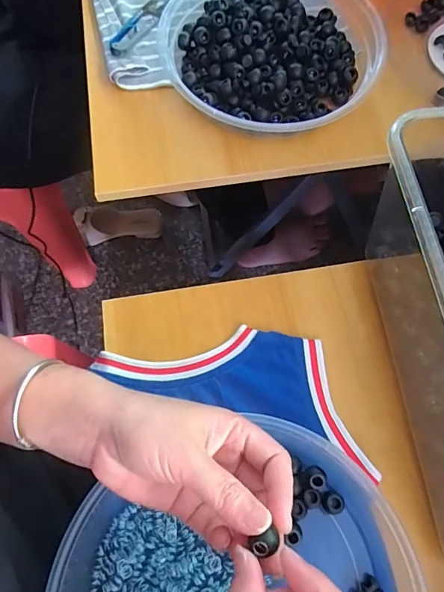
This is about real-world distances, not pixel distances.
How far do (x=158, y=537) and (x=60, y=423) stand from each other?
11.7 centimetres

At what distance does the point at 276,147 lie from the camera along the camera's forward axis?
1.285ft

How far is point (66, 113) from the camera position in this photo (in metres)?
0.51

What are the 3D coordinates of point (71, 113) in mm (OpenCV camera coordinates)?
(-183, -222, 514)

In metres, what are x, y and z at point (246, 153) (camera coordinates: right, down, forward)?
(0.023, -0.132, 0.391)

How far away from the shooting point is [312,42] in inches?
16.42

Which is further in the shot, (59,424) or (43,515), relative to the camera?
(43,515)

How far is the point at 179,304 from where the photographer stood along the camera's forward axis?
376 millimetres

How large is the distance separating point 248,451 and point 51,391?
12.2 cm

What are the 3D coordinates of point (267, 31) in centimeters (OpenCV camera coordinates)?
(4.6, -26.2, 41.7)

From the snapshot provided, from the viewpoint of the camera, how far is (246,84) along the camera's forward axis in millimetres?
394

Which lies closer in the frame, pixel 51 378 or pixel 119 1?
pixel 51 378

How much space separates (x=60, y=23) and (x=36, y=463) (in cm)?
53.3

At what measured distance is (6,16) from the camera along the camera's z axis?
1.784 ft

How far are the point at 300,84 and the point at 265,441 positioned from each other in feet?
1.07

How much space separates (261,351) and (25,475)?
0.20 meters

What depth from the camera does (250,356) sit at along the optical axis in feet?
1.16

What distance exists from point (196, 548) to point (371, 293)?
0.25m

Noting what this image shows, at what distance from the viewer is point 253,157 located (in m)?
0.39

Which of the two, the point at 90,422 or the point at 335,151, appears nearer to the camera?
the point at 90,422

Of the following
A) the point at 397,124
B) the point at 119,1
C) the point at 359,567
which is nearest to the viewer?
the point at 397,124

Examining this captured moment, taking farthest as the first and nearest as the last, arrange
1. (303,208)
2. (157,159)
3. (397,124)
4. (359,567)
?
(303,208), (157,159), (359,567), (397,124)

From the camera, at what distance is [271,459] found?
0.25 m
